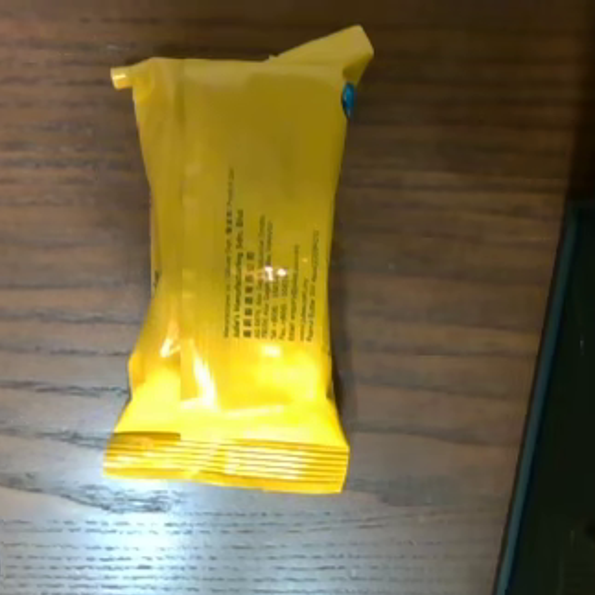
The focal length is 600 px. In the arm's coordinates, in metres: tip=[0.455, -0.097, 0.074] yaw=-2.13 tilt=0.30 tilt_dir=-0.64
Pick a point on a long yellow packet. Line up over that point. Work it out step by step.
Long yellow packet: pixel (229, 417)
Where the gripper would land: (263, 430)
Offset right in the picture ≈ -0.009 m
Offset up in the picture ≈ 0.004 m
Picture right, in the arm's axes = (cos(yaw), sin(yaw)) = (cos(-2.13), sin(-2.13)) = (-0.531, -0.848)
Picture up, in the arm's axes = (-sin(yaw), cos(yaw)) = (0.848, -0.531)
Move = offset right × picture right + offset up × picture up = -0.009 × (-0.531, -0.848) + 0.004 × (0.848, -0.531) = (0.008, 0.006) m
Target = tip + move = (0.455, -0.097) + (0.008, 0.006) = (0.463, -0.091) m
Distance to move = √(0.008² + 0.006²) = 0.010 m
Lined up before moving (within 0.02 m)? 0.010 < 0.02, so yes
